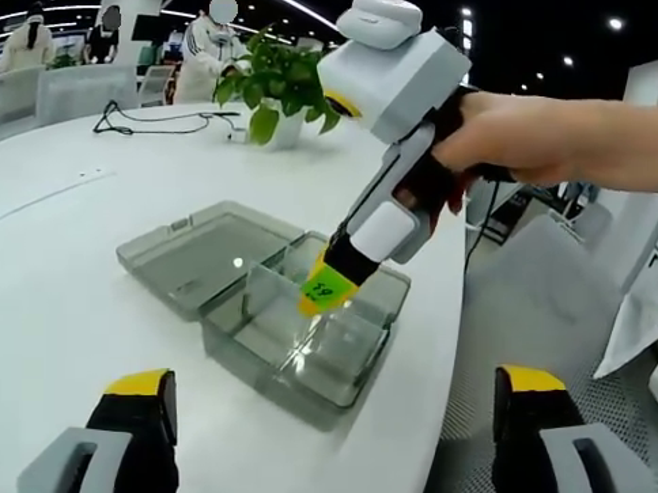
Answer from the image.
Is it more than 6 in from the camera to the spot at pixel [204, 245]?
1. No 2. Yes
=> 2
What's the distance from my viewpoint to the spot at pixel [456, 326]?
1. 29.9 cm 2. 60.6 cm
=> 1
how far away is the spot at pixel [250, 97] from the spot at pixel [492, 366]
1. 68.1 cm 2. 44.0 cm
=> 1
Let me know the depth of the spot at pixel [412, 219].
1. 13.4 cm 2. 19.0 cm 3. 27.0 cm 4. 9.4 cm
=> 1
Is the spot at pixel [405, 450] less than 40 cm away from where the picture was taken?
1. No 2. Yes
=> 2
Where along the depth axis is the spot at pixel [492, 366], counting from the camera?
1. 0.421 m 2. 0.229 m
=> 2
